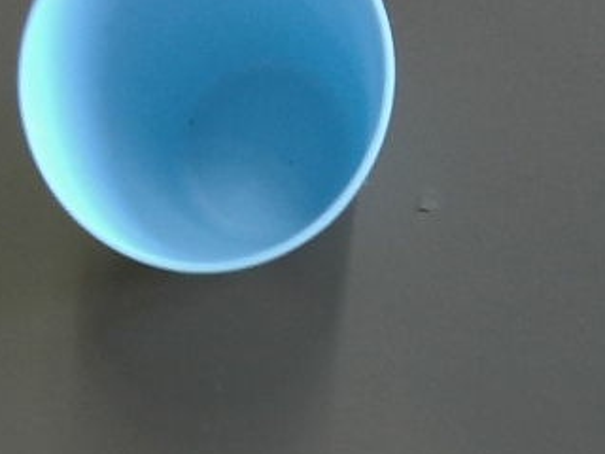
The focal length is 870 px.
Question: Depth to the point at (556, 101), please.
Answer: 251 mm.

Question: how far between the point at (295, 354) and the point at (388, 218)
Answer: 47 mm.

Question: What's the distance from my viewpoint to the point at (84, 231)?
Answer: 263 mm.

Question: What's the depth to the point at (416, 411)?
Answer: 247 mm.

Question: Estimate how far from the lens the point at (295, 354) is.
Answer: 252 mm.

